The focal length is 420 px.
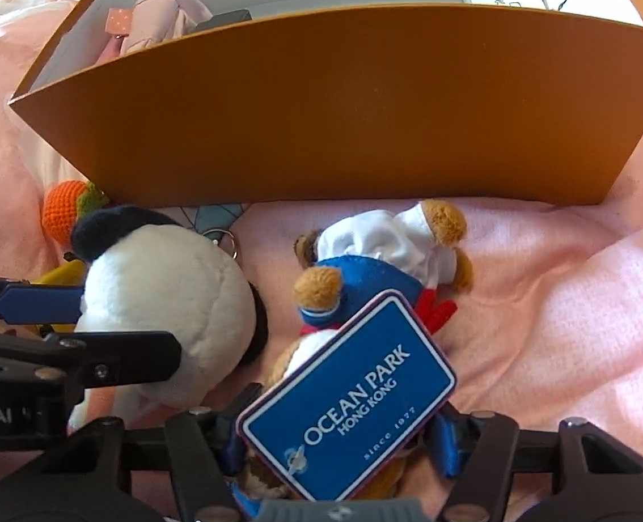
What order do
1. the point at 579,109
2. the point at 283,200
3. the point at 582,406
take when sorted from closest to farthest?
the point at 582,406 < the point at 579,109 < the point at 283,200

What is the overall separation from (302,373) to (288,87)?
0.361 ft

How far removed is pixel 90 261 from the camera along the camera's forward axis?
160 millimetres

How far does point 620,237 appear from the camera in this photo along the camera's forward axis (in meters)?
0.17

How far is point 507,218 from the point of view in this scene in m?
0.19

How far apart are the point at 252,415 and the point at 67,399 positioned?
4.8 centimetres

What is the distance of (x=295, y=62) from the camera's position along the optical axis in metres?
0.14

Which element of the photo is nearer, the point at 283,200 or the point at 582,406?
the point at 582,406

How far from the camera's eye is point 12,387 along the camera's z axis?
0.244 ft

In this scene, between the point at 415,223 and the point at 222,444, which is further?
the point at 415,223

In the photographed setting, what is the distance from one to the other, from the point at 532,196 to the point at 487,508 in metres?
0.18

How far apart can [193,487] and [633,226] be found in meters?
0.22

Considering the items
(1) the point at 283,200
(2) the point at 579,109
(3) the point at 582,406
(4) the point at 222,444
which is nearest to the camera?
(4) the point at 222,444

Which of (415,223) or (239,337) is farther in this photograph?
(239,337)

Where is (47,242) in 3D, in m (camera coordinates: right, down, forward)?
(-0.183, -0.016, 0.242)

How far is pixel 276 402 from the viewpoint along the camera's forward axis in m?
0.10

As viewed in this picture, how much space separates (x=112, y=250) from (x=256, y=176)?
0.282ft

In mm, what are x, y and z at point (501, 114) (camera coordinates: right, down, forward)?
(70, -59, 151)

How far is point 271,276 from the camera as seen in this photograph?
0.21 metres

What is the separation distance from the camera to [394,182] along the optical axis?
0.673 feet

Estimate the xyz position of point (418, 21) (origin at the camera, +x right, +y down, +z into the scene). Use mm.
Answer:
(30, -78, 120)

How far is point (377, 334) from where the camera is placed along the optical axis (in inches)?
4.25

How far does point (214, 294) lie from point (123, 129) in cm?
9.7
